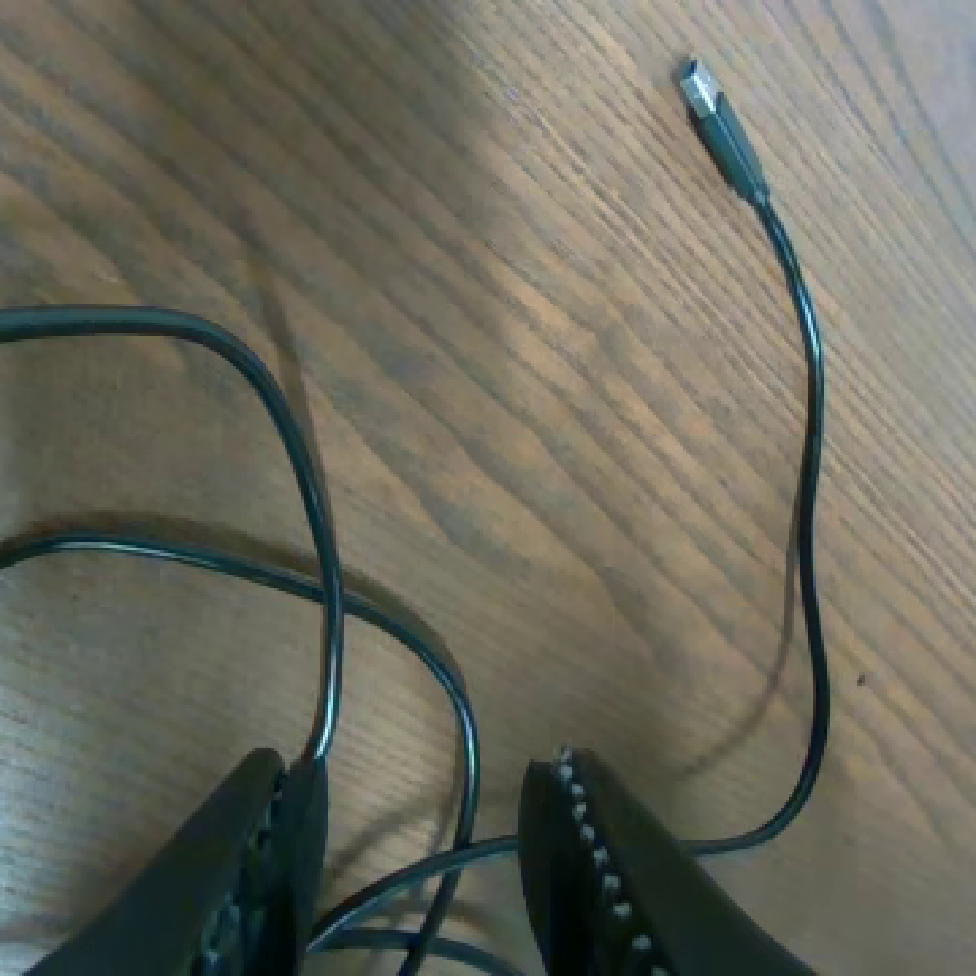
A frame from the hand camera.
To center the small plug near x=719, y=126 on the gripper's axis, what sideways and vertical motion is required? Reply in plain English.
To point right at the small plug near x=719, y=126, I need to shift 0.084 meters right and 0.055 meters up.
What is the forward (approach-axis) distance from the jaw tips to the small plug near x=719, y=126? Reply in plain English.
The forward offset of the small plug near x=719, y=126 from the gripper's fingertips along the tool axis is 0.203 meters.
